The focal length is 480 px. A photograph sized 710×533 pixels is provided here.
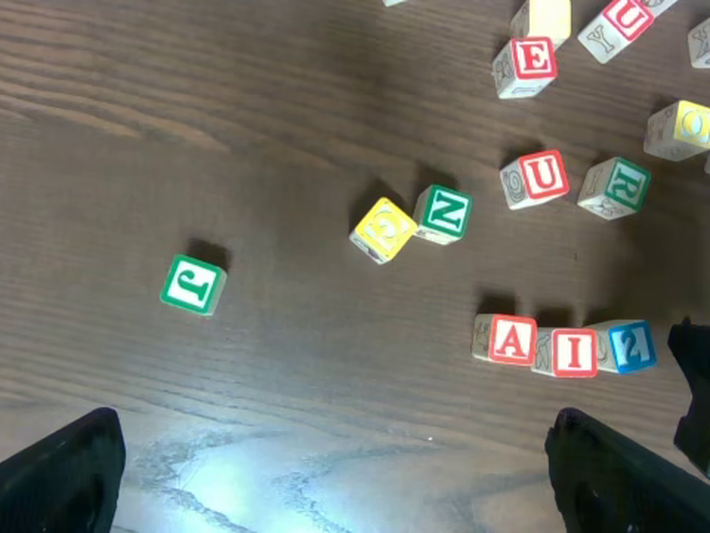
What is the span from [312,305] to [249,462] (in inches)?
4.35

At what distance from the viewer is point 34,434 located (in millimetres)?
293

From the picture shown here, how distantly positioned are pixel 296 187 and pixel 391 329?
118mm

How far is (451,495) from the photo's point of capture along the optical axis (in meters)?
0.326

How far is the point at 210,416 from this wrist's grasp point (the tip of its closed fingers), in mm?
241

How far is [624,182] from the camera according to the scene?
33.3cm

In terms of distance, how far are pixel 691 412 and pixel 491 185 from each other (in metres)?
0.182

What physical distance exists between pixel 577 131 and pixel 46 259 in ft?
1.269

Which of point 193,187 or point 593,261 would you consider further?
point 593,261

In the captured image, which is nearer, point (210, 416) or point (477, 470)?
point (210, 416)

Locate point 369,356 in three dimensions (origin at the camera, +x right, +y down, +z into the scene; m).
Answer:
(0.009, 0.061, 0.328)

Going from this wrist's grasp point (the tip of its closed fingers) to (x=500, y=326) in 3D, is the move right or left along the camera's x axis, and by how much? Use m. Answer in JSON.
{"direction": "right", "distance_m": 0.098}

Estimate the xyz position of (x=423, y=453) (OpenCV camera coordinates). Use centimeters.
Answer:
(4.6, 12.7, 32.7)

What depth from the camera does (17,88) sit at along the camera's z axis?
313mm

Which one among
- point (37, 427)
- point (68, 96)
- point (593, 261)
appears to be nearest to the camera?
point (37, 427)

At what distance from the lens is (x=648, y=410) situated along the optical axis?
35.2 centimetres

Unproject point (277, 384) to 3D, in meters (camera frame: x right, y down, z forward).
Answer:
(-0.052, 0.078, 0.317)

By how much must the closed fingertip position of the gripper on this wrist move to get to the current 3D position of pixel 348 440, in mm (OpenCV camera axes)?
(1, 82, 225)

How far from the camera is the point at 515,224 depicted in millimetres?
352

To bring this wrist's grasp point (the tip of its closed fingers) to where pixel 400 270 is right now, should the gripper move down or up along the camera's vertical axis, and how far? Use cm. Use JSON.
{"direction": "up", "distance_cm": 3.1}

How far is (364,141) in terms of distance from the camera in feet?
1.124

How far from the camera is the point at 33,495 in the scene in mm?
68

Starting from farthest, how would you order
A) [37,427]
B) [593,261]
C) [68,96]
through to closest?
[593,261], [68,96], [37,427]

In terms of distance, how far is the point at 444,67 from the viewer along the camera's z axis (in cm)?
35.7

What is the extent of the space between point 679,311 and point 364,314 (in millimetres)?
235

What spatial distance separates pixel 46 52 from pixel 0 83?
0.122 feet

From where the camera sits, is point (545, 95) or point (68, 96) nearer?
point (68, 96)
